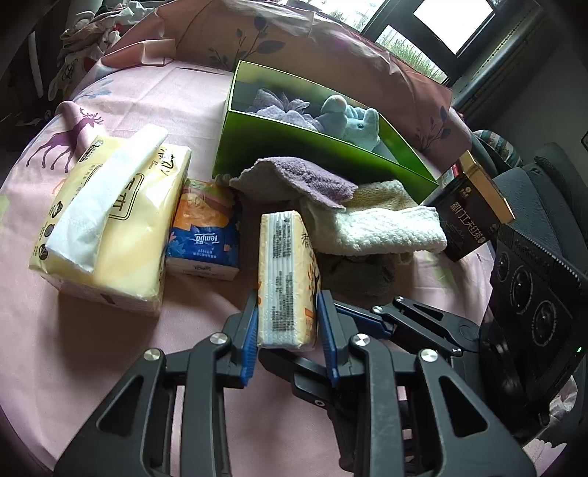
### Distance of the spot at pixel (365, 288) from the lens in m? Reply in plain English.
0.196 m, roughly.

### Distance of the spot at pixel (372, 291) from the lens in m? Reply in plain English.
0.197 m, roughly.

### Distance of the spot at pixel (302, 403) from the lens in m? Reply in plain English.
0.129 m, roughly.

